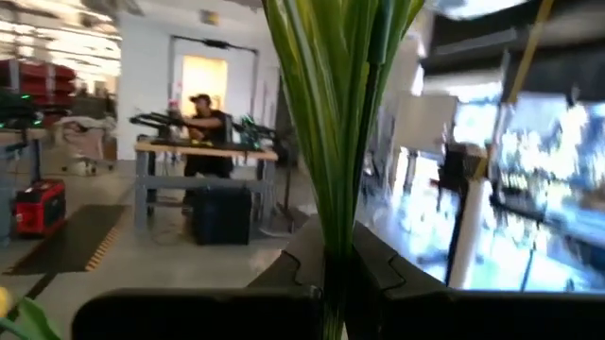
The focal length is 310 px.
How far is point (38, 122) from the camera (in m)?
2.529
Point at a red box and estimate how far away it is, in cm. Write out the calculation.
Position in the image: (41, 203)
Opposite edges: (40, 181), (40, 235)
Size in pixels = 235 − 181 = 54 px
Real size ≈ 45.0 cm
Distance = focal length × real size ÷ size in pixels = 310 × 45.0 ÷ 54 = 258.3 cm
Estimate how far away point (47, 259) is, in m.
2.178
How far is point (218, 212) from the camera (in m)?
2.756
